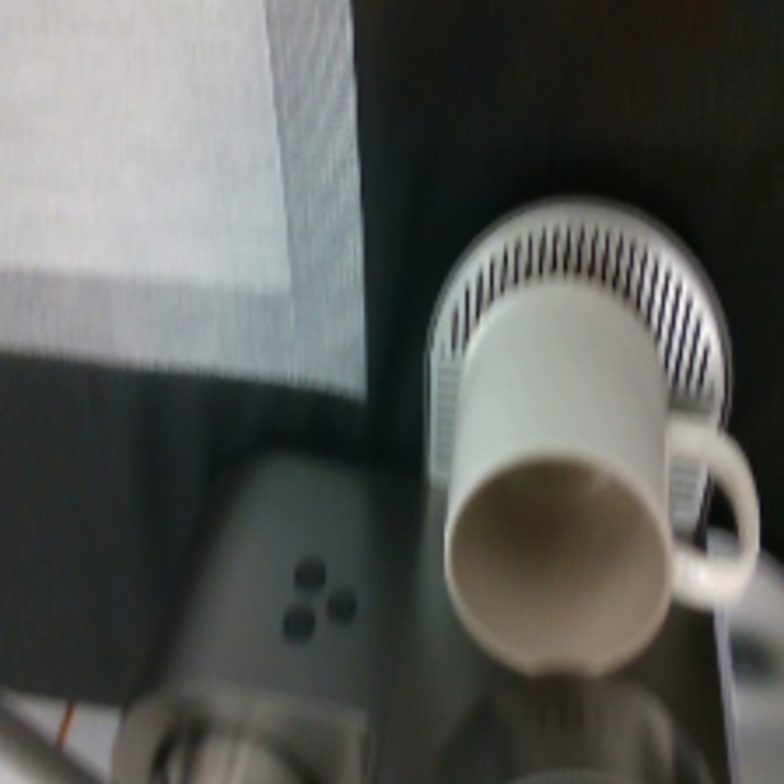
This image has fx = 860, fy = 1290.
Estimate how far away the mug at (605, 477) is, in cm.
39.7
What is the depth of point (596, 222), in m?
0.39
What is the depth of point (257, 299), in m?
0.47
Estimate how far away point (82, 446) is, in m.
0.54
